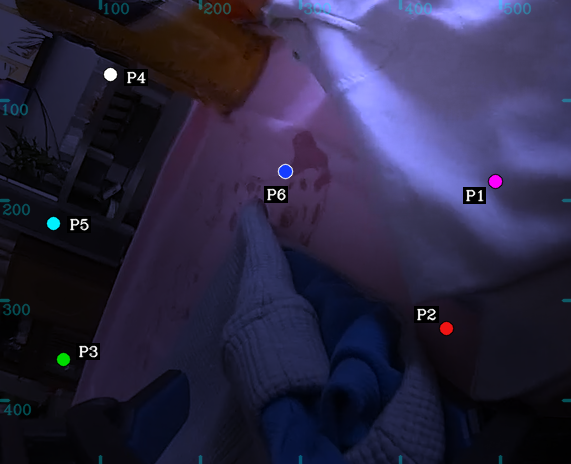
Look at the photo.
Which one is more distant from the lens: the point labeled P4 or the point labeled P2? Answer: The point labeled P4.
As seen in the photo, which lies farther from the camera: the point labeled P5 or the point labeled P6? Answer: The point labeled P5.
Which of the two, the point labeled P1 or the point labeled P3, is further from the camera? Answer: The point labeled P3.
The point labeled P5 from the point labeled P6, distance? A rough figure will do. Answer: About 227 centimeters.
